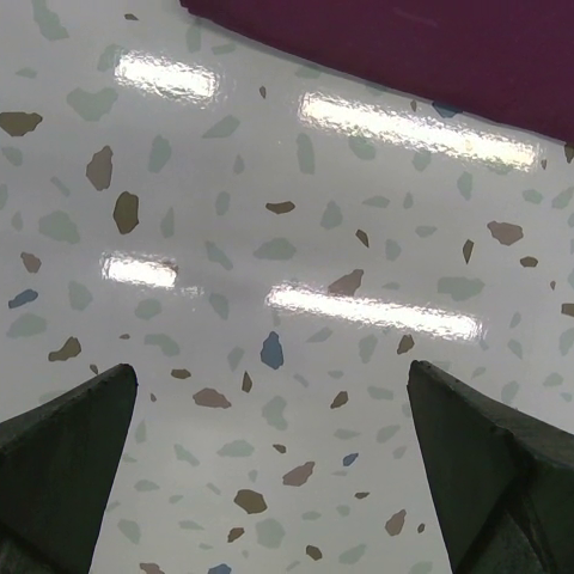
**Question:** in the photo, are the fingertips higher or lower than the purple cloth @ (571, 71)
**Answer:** lower

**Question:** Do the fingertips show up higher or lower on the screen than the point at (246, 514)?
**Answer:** higher

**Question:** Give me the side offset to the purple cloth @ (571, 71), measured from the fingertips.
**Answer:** right 139 millimetres

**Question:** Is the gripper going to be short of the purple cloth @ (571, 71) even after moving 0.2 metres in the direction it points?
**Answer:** no

